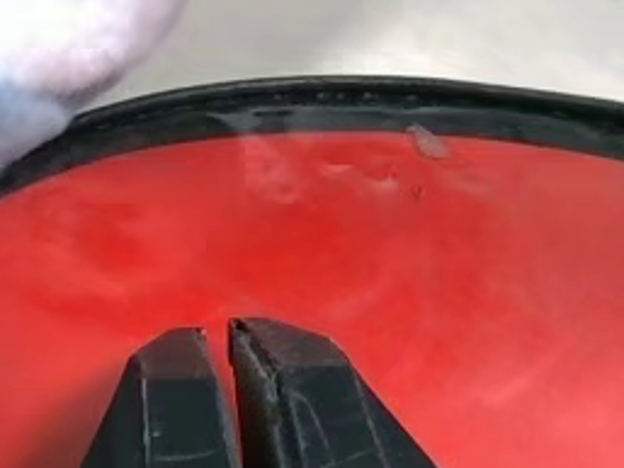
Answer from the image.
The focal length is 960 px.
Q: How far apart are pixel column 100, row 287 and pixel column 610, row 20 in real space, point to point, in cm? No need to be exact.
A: About 13 cm
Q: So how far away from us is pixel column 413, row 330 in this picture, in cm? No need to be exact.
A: About 13 cm
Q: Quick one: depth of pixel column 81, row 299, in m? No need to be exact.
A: About 0.12 m
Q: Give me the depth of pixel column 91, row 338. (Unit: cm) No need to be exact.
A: About 11 cm
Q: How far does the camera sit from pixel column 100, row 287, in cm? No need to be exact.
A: About 12 cm
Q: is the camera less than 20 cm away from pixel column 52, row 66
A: Yes
